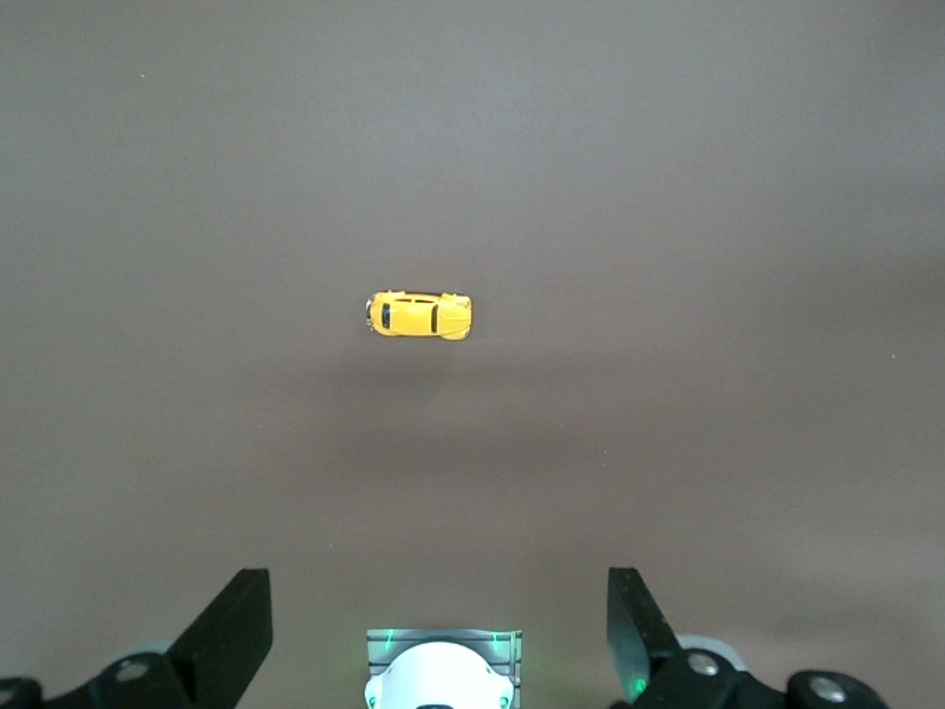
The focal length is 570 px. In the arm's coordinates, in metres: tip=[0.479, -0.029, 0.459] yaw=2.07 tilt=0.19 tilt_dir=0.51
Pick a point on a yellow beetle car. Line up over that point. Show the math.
Yellow beetle car: at (399, 313)
Going straight down, the gripper lands at: (464, 301)
Error right in the image ≈ -0.066 m
Error up in the image ≈ -0.008 m
Image right, in the arm's axes = (cos(yaw), sin(yaw)) = (cos(2.07), sin(2.07)) = (-0.479, 0.878)
Image up, in the arm's axes = (-sin(yaw), cos(yaw)) = (-0.878, -0.479)
Move = error right × image right + error up × image up = -0.066 × (-0.479, 0.878) + (-0.008) × (-0.878, -0.479) = (0.039, -0.054) m
New position = tip + move = (0.479, -0.029) + (0.039, -0.054) = (0.518, -0.083) m
Length of the move = √(0.039² + (-0.054)²) = 0.067 m
Lined up before the move (within 0.02 m)? 0.067 ≥ 0.02, so no
